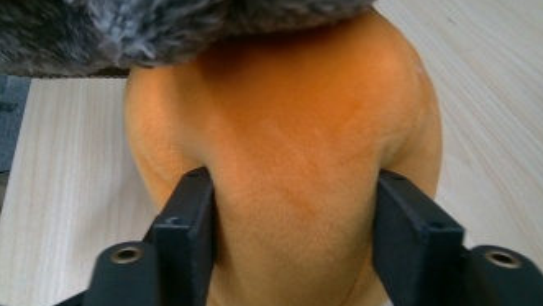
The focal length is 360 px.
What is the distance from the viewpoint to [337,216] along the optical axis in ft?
0.27

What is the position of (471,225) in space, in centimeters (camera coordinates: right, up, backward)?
(10.4, -3.8, -18.9)

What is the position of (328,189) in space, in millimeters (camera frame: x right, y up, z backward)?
(13, -8, -83)

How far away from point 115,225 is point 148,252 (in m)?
0.12

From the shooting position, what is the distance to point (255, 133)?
0.08m

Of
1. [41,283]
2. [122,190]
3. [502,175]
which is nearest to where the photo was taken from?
[41,283]

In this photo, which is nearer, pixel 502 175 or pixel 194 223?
pixel 194 223

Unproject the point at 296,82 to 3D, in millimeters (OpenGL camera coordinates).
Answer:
(6, 17, -86)

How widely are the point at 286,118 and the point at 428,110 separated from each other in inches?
1.68

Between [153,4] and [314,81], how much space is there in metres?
0.04

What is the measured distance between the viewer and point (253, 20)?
0.300 feet

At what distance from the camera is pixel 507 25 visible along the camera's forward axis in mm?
330

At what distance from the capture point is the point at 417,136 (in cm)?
9.7

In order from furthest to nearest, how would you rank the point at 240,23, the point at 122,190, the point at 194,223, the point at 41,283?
the point at 122,190
the point at 41,283
the point at 240,23
the point at 194,223

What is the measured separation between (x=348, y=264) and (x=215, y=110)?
0.05 m

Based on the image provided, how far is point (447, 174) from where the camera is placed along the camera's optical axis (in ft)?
0.69

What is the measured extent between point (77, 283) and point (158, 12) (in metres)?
0.13

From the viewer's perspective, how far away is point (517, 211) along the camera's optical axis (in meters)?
0.20

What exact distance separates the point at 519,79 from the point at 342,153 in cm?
26.3

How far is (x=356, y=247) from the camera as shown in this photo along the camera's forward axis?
3.47 inches

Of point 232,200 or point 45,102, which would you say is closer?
point 232,200

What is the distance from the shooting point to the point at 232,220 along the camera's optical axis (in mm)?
83

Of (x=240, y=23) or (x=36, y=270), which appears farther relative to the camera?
(x=36, y=270)
